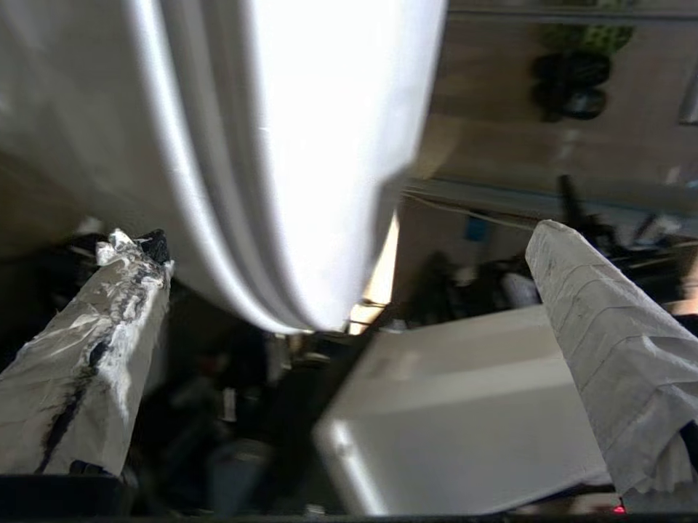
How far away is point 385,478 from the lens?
41.3 centimetres

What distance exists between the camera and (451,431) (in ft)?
1.26

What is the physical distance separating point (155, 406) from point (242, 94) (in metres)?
0.44

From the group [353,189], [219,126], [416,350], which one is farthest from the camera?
[416,350]

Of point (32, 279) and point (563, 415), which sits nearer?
point (563, 415)

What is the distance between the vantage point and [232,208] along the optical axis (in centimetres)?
21.8

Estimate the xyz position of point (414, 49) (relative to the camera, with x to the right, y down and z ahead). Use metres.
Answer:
(0.050, -0.163, 0.368)

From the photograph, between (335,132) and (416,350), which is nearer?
(335,132)

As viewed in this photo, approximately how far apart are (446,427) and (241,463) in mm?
200

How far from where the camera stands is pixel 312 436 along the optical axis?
0.42m

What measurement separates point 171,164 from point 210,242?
0.04 m

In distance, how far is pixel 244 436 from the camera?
1.520 ft

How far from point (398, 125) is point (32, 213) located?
16.81 inches

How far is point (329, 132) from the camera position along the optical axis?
24.9 cm

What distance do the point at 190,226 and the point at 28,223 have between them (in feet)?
1.33

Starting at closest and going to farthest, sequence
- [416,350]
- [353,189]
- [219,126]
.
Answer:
[219,126] → [353,189] → [416,350]

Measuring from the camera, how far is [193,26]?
0.543ft

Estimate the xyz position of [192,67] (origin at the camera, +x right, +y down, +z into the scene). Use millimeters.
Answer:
(-60, -74, 177)

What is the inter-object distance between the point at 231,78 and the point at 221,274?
109mm

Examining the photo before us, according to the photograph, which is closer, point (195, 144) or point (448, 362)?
point (195, 144)

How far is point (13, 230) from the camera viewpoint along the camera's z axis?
497 mm

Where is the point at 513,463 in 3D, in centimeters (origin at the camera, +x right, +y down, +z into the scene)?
(12.8, 15.8, 37.6)

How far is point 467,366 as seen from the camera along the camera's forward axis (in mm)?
395
